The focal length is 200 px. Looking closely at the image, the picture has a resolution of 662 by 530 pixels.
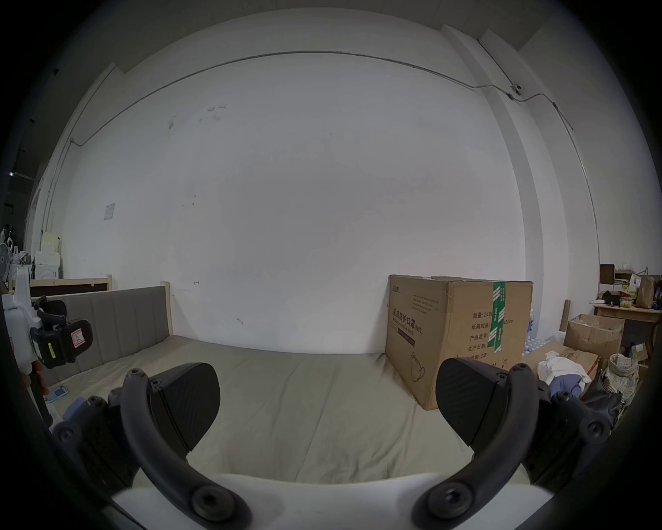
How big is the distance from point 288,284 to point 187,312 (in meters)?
0.776

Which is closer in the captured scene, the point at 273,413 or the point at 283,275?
the point at 273,413

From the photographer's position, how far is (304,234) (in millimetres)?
1148

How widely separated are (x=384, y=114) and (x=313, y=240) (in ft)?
3.730

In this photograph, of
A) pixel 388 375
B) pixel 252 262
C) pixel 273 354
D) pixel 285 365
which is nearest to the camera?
pixel 388 375

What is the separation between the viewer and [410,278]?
865 mm

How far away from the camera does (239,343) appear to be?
1.113m

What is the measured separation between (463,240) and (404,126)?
96.0cm

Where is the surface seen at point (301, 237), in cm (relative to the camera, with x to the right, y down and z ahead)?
(-17.7, -16.9, 114.7)

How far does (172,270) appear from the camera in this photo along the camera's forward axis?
109.6 centimetres

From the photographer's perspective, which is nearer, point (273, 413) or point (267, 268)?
point (273, 413)

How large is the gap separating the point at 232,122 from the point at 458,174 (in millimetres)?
1789

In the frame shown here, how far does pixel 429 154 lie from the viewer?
1.189m

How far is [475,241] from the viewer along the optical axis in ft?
3.931

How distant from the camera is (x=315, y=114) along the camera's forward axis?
1.161 m

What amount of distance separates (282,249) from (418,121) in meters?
1.440

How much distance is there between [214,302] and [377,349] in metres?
1.091

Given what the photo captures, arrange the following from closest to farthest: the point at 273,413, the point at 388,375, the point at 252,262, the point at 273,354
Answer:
1. the point at 273,413
2. the point at 388,375
3. the point at 273,354
4. the point at 252,262

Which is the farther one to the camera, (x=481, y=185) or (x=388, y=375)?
(x=481, y=185)

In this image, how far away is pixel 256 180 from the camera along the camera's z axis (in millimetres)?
1137

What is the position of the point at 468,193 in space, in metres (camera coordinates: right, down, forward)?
(1.054, -0.552, 1.199)

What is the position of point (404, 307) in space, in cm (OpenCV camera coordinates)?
(36.4, 20.9, 91.0)

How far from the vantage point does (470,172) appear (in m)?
1.201
